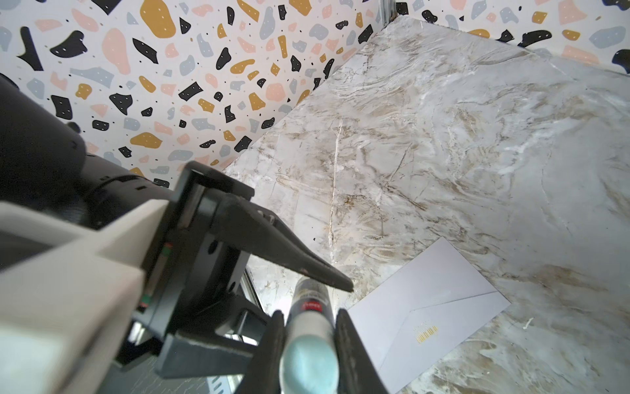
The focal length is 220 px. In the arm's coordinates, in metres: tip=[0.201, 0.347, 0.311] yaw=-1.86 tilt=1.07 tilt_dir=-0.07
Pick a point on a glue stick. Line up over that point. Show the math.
Glue stick: at (308, 307)
Going straight down, the gripper lands at: (307, 321)
Gap right in the picture ~ 0.000 m
Gap up in the picture ~ 0.005 m
Picture right, in the arm's axes = (cos(yaw), sin(yaw)) = (cos(-1.86), sin(-1.86)) = (-0.285, -0.958)
Picture up, in the arm's axes = (-sin(yaw), cos(yaw)) = (0.958, -0.285)
Move = gap right * picture right + gap up * picture up = 0.000 * (-0.285, -0.958) + 0.005 * (0.958, -0.285) = (0.005, -0.001) m
Target = tip + move = (0.201, 0.347) + (0.005, -0.001) = (0.206, 0.346) m
Length of the move = sqrt(0.005**2 + (-0.001)**2) = 0.005 m
Lined up already (within 0.02 m)? 0.005 < 0.02, so yes
